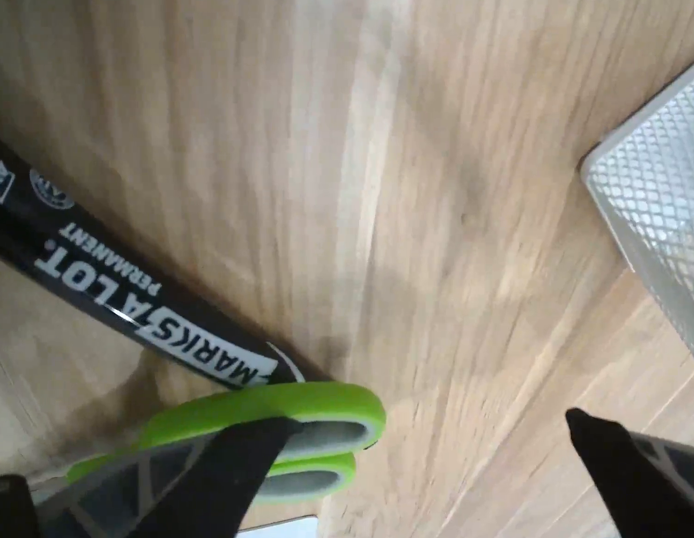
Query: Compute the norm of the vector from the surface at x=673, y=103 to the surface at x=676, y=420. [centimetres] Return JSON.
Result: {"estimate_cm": 34.4}
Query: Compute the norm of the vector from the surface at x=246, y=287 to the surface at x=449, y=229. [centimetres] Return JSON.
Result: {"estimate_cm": 6.1}
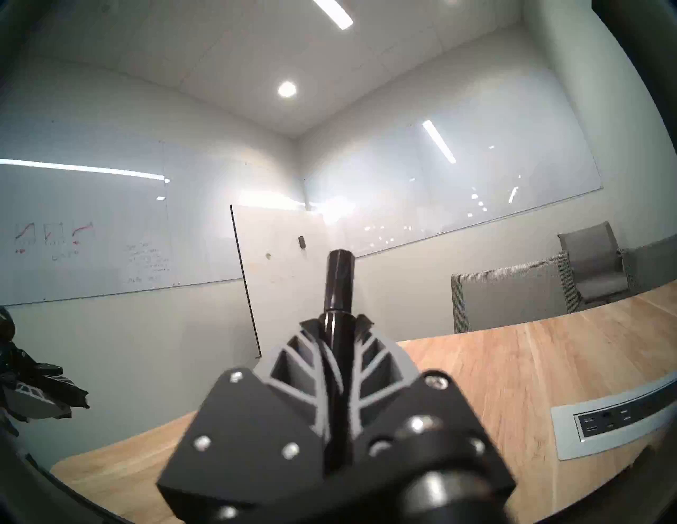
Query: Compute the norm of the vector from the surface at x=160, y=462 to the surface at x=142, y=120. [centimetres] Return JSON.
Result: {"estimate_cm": 247.5}
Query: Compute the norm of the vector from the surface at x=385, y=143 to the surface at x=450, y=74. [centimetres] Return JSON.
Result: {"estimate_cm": 92.7}
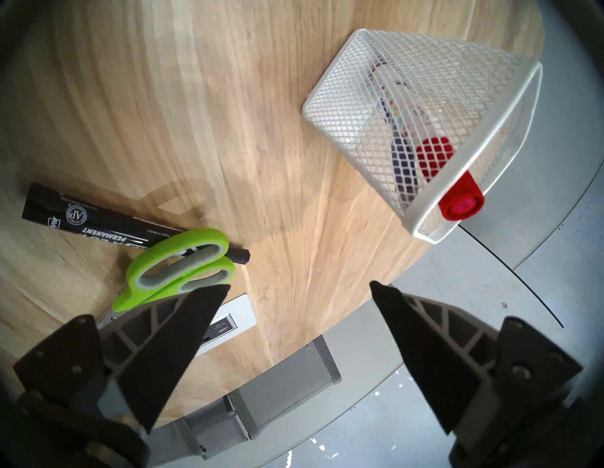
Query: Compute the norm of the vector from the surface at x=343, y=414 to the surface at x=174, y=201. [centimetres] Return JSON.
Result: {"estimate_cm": 250.0}
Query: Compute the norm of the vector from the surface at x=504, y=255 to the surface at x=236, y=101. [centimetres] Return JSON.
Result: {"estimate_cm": 242.7}
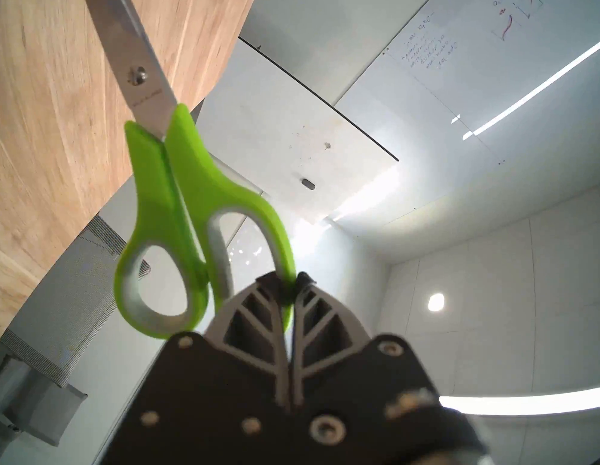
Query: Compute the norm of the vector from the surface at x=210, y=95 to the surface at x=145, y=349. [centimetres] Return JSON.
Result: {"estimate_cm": 200.2}
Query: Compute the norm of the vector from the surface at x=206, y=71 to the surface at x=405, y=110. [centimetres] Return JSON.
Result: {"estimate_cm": 172.9}
